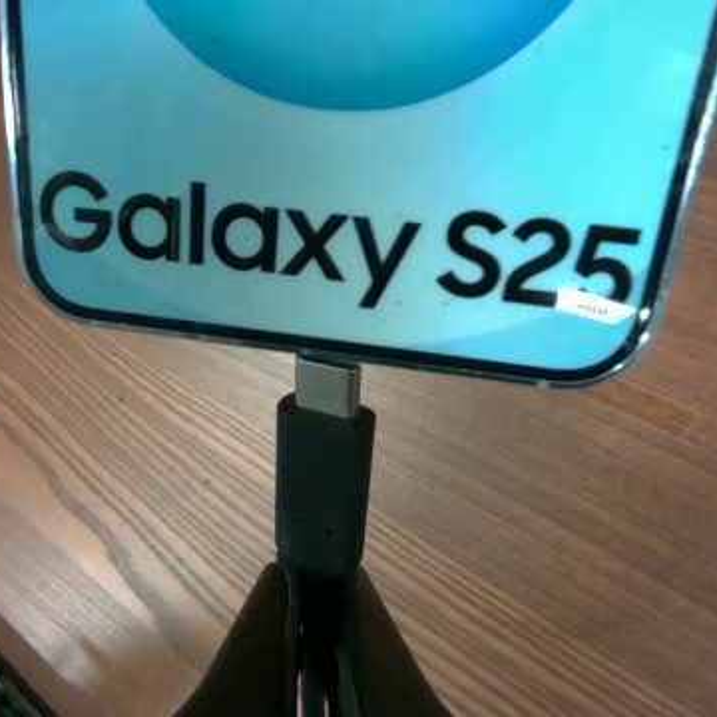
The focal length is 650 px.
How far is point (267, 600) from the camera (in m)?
0.078
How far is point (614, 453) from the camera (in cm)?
36.4
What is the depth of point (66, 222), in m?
0.071
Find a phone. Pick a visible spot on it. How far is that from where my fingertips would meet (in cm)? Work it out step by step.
Where the fingertips would meet: pixel (314, 594), depth ≈ 9.5 cm
Phone: pixel (369, 180), depth ≈ 6.4 cm
Forward = object depth − fingertip depth = 6.4 − 9.5 = -3.1 cm
Right of the fingertips ≈ 0.5 cm
Down from the fingertips ≈ -5.2 cm
Straight-line distance = √(forward² + right² + down²) = √((-3.1)² + 0.5² + (-5.2)²) = 6.1 cm
